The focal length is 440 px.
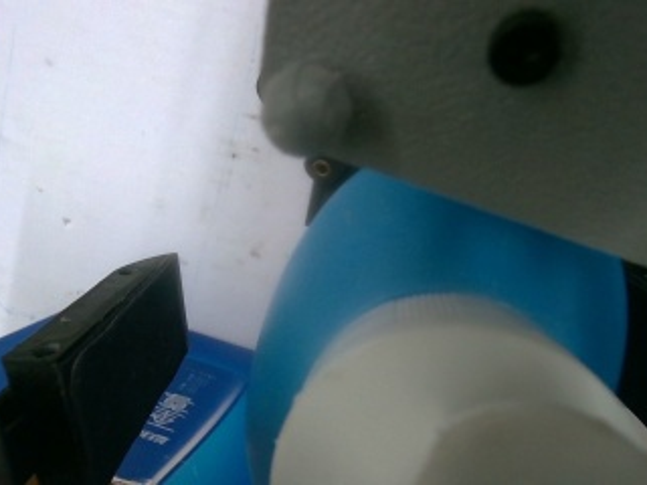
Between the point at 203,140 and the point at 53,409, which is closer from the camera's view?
the point at 53,409

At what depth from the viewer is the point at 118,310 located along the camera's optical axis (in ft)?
0.251

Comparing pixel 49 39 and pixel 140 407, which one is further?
pixel 49 39

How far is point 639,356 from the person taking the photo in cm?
7.6

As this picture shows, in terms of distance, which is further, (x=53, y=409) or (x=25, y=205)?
(x=25, y=205)

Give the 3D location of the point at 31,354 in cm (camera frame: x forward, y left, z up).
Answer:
(6.2, 4.1, -1.6)

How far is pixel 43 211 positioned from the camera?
35.9 centimetres

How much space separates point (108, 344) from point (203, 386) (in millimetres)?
239

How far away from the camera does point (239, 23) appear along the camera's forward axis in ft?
1.035

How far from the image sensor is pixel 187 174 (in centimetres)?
34.0

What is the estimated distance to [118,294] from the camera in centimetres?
8.0

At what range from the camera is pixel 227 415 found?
27.1 cm

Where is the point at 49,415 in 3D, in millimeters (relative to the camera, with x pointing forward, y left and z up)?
(64, 39, -25)

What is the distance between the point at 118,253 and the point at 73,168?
7.4cm

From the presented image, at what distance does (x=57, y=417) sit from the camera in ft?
0.209

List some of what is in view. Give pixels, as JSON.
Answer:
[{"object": "white cap", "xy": [455, 405]}]

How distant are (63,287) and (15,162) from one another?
0.350 feet

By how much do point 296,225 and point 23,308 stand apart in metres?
0.247
